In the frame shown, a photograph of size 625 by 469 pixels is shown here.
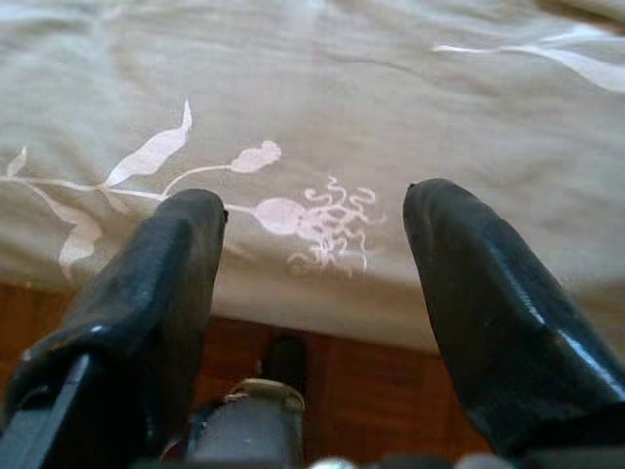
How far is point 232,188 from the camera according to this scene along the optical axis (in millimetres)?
231

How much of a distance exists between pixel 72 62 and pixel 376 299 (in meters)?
0.238

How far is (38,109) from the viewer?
0.799ft

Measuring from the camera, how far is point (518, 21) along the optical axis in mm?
222

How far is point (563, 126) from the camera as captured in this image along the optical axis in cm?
21.4

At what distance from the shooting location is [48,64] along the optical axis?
24.4 centimetres

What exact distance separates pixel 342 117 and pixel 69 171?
17.0 centimetres

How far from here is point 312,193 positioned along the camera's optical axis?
22.8 cm

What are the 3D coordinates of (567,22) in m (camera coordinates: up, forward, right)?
(0.117, 0.219, 0.145)

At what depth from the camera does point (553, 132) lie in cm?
21.4

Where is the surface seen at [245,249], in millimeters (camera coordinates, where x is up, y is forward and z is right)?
(-12, 232, -39)

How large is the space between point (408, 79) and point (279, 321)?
0.538ft

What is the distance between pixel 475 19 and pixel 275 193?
15.3 centimetres

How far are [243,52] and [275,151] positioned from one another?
6.4cm

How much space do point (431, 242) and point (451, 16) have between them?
198 millimetres

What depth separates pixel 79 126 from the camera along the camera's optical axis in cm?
24.1

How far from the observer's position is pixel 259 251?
0.761 feet

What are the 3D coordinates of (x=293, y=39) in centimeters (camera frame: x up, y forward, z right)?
(11.3, 23.2, -1.1)
